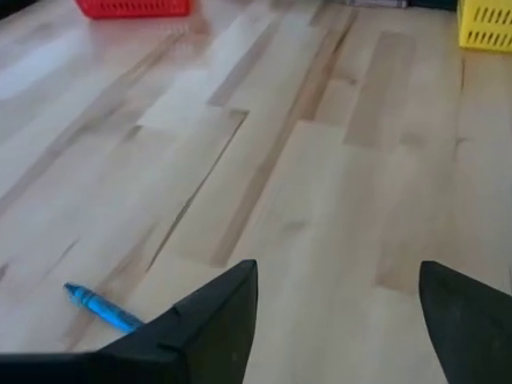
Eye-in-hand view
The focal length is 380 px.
If a rail moved the gripper sideways until it reached the blue crayon, would it carry the gripper right or left in the camera image?

left

Would at least one of these be false in the camera view: 'the blue crayon is right of the gripper', 'the gripper is left of the blue crayon'?

yes

